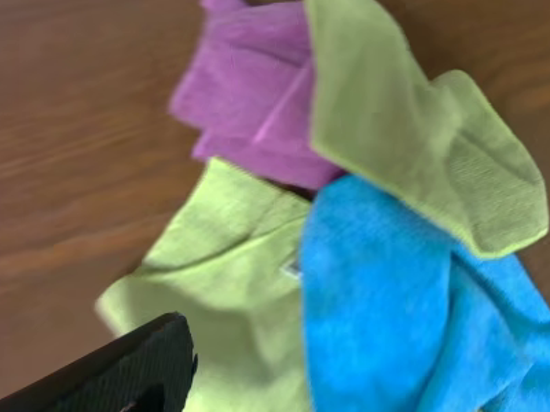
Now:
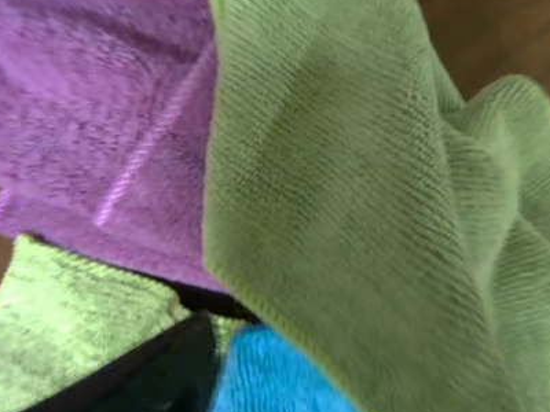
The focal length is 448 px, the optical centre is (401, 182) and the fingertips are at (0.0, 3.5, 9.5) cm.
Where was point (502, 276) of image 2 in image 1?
[449, 160]
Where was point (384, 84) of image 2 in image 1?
[386, 66]
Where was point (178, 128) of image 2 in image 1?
[296, 95]
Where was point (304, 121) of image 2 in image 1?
[354, 83]
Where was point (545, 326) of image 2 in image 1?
[472, 183]
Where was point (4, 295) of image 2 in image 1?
[200, 190]
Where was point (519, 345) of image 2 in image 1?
[460, 190]
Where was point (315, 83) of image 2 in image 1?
[357, 68]
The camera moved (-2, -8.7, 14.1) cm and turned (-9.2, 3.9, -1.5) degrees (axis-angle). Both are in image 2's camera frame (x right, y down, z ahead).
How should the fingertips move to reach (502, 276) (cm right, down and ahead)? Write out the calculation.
Same point in image 1: (449, 160)
Lens distortion: small
Corrected for the turn = (449, 160) rotated by (9.2, -3.9, 1.5) degrees = (420, 88)
Disparity in y = 88 - 276 = -188 px
Pixels from centre = 88 - 182 = -94 px
Depth = (focal length * move down - pixels from centre * move ahead) / disparity = (448 * (-8.7) - (-94) * 14.1) / (-188) = (-3897.6 - (-1325.4)) / (-188) = -2572.2 / (-188) = 13.7 cm
Right of the camera = (x - centre x) * depth / focal length = (502 - 401) * 13.7 / 448 = 3.1 cm
Down from the camera = (y - centre y) * depth / focal length = (276 - 182) * 13.7 / 448 = 2.9 cm
Offset = (right, down, depth) - fingertips = (3.1, 2.9, 13.7) - (0.0, 3.5, 9.5) = (3.1, -0.6, 4.2) cm
If I closed now, would that point be between the fingertips? no
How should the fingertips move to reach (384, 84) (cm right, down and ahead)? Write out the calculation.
Same point in image 1: (386, 66)
Lens distortion: small
Corrected for the turn = (386, 66) rotated by (9.2, -3.9, 1.5) degrees = (358, -16)
Disparity in y = -16 - 84 = -100 px
Pixels from centre = -16 - 182 = -198 px
Depth = (focal length * move down - pixels from centre * move ahead) / disparity = (448 * (-8.7) - (-198) * 14.1) / (-100) = (-3897.6 - (-2791.8)) / (-100) = -1105.8 / (-100) = 11.1 cm
Right of the camera = (x - centre x) * depth / focal length = (384 - 401) * 11.1 / 448 = -0.4 cm
Down from the camera = (y - centre y) * depth / focal length = (84 - 182) * 11.1 / 448 = -2.4 cm
Offset = (right, down, depth) - fingertips = (-0.4, -2.4, 11.1) - (0.0, 3.5, 9.5) = (-0.4, -5.9, 1.6) cm
If I closed now, would that point be between the fingertips? no
